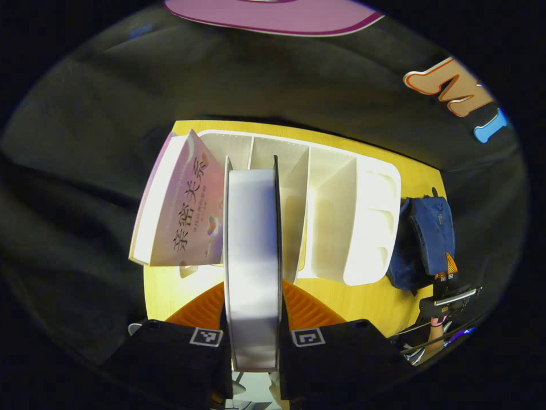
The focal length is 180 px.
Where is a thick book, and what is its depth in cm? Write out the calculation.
Pixel: (252, 262)
Edge pixels: (224, 271), (281, 269)
Apparent span = sqrt((281 - 224)^2 + (271 - 269)^2) = 57 px
Actual span: about 3.5 cm
Depth = focal length * actual span / apparent span = 180 * 3.5 / 57 = 11.1 cm
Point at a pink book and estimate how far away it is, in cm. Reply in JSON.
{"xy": [185, 213], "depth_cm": 17.4}
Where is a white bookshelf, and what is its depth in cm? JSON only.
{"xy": [342, 221], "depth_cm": 27.7}
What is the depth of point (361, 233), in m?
0.244
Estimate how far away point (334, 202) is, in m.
0.313
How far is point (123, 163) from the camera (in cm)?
35.5
